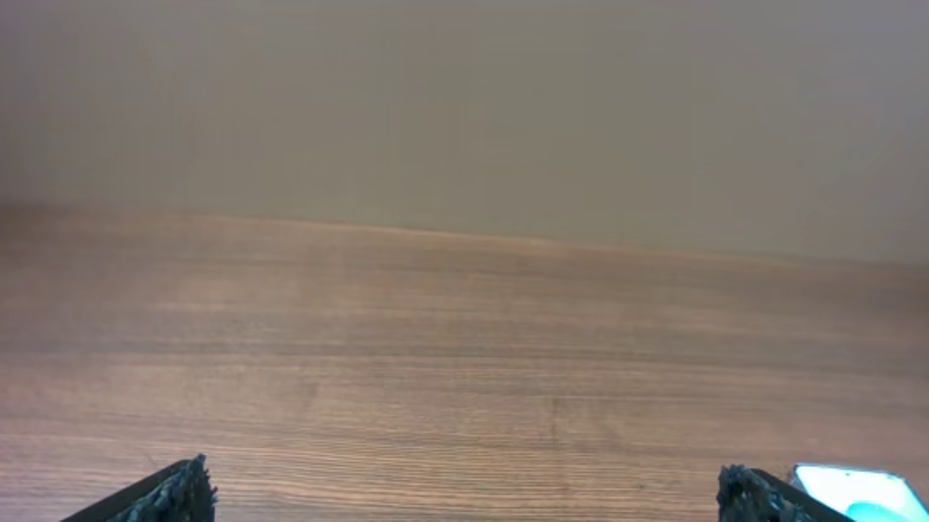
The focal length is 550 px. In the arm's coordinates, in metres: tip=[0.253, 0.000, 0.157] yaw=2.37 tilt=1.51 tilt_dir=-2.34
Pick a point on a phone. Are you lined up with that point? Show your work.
Phone: pixel (872, 497)
Where the gripper would land if lowered straight down: below the picture
Offset right in the picture ≈ 0.248 m
Offset up in the picture ≈ 0.155 m
Picture right, in the arm's axes = (cos(yaw), sin(yaw)) = (cos(2.37), sin(2.37)) = (-0.717, 0.697)
Picture up, in the arm's axes = (-sin(yaw), cos(yaw)) = (-0.697, -0.717)
Move = offset right × picture right + offset up × picture up = 0.248 × (-0.717, 0.697) + 0.155 × (-0.697, -0.717) = (-0.286, 0.062) m
Goal = tip + move = (0.253, 0.000) + (-0.286, 0.062) = (-0.033, 0.062) m
Length of the move = √((-0.286)² + 0.062²) = 0.293 m
Lined up (within 0.02 m)? 0.293 ≥ 0.02, so no
